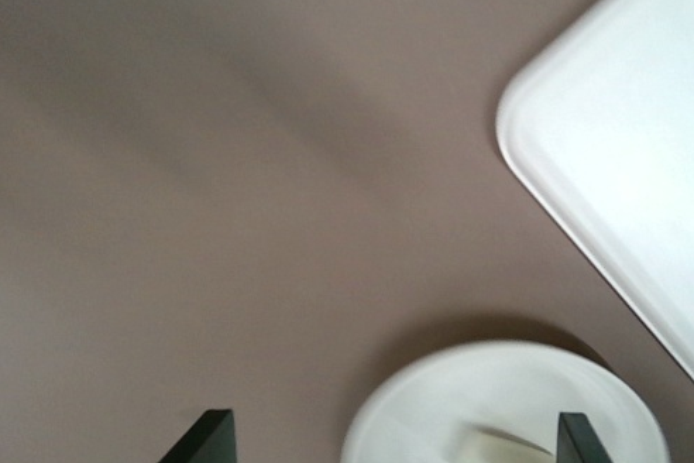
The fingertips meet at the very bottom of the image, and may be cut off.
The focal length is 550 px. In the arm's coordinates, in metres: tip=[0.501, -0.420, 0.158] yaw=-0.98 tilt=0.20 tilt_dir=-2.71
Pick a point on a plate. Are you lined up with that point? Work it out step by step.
Plate: pixel (442, 424)
Spot straight below the gripper: (421, 267)
Gap right in the image ≈ 0.011 m
Gap up in the image ≈ -0.100 m
Image right, in the arm's axes = (cos(yaw), sin(yaw)) = (cos(-0.98), sin(-0.98)) = (0.557, -0.830)
Image up, in the arm's axes = (-sin(yaw), cos(yaw)) = (0.830, 0.557)
Move = gap right × image right + gap up × image up = 0.011 × (0.557, -0.830) + (-0.100) × (0.830, 0.557) = (-0.077, -0.065) m
Goal = tip + move = (0.501, -0.420) + (-0.077, -0.065) = (0.424, -0.485) m
Length of the move = √((-0.077)² + (-0.065)²) = 0.101 m
Lined up (within 0.02 m)? 0.101 ≥ 0.02, so no
